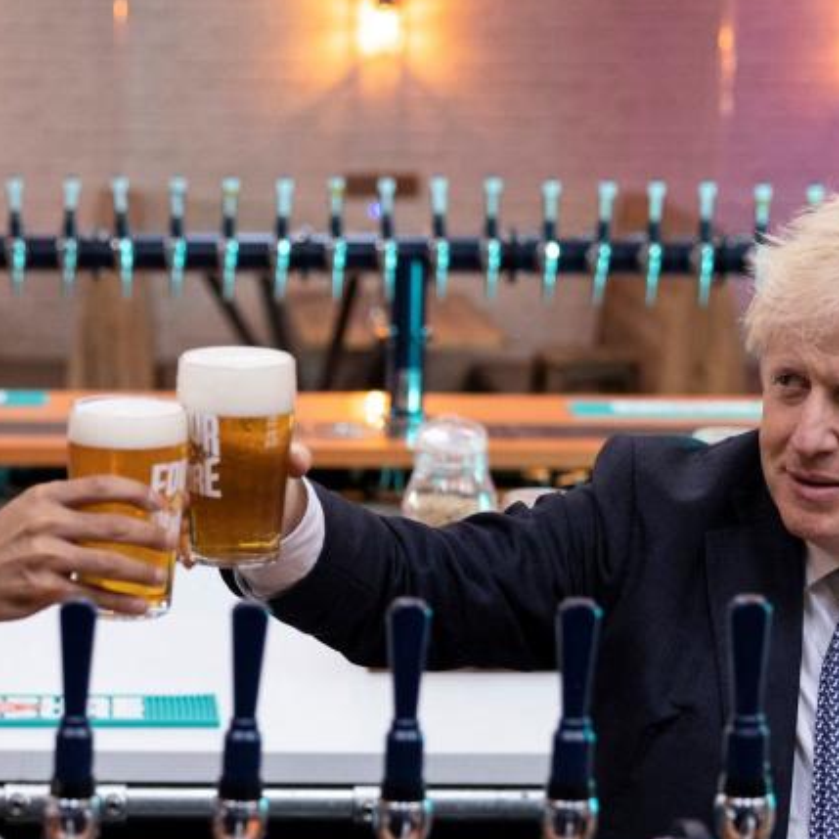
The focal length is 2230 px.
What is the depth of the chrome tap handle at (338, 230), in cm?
527.7
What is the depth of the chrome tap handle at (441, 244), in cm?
532.2
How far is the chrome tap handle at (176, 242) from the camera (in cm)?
527.7
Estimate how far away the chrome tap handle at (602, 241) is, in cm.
528.1
